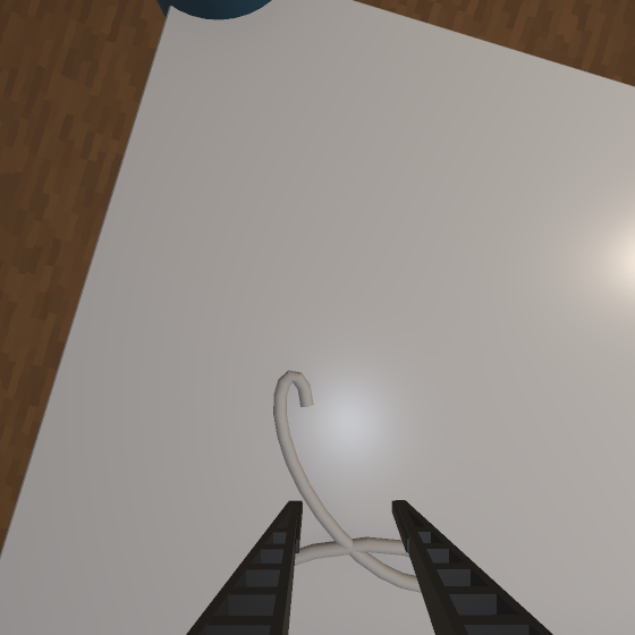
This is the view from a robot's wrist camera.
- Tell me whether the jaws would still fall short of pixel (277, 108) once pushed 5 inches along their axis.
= No
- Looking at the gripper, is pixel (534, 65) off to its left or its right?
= right
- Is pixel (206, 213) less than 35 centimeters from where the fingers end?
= Yes
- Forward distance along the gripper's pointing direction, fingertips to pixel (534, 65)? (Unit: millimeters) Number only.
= 59
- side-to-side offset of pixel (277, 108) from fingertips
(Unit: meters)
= left 0.033
